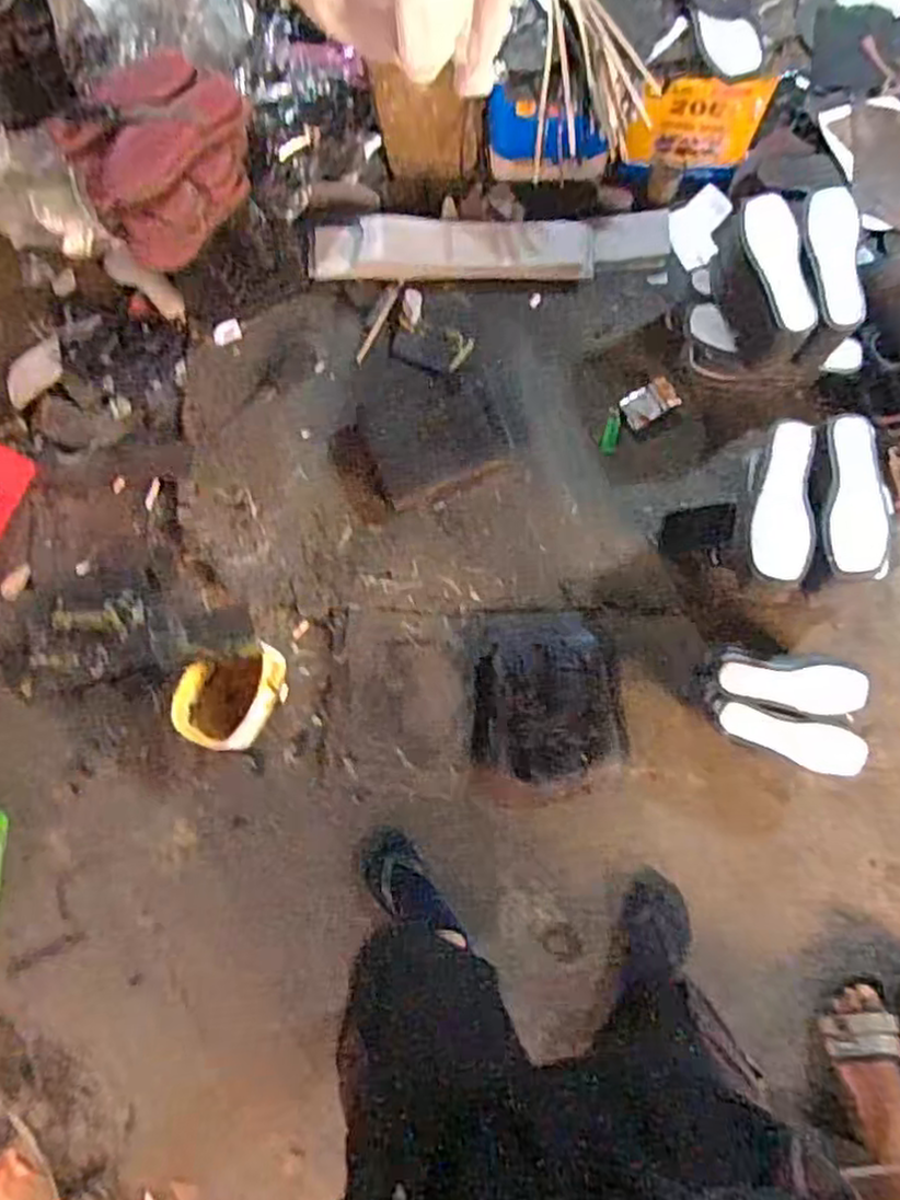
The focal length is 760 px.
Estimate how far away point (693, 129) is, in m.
1.320
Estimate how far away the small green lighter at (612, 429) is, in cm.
144.8
